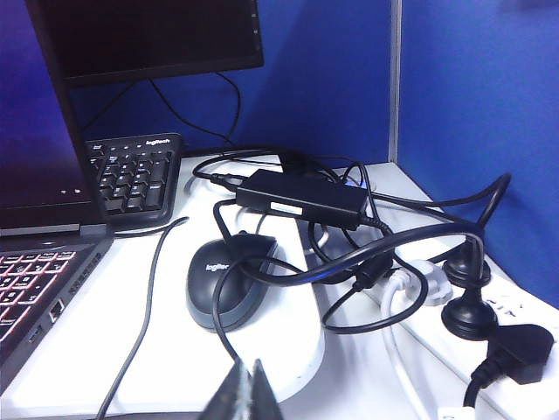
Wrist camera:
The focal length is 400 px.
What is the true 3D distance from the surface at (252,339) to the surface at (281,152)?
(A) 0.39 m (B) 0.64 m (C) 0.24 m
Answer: (A) 0.39 m
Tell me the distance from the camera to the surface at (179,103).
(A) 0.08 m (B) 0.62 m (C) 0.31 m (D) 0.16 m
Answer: (B) 0.62 m
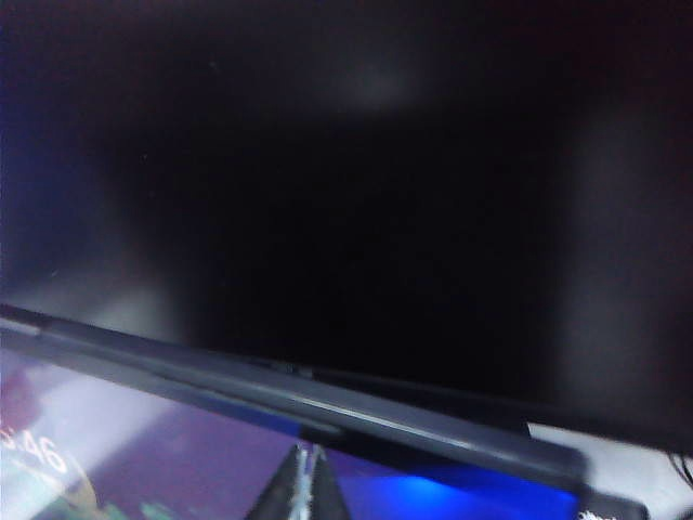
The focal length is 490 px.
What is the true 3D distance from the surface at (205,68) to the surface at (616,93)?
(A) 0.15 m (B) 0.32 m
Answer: (A) 0.15 m
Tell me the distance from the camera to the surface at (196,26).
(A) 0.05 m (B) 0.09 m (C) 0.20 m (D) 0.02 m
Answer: (C) 0.20 m
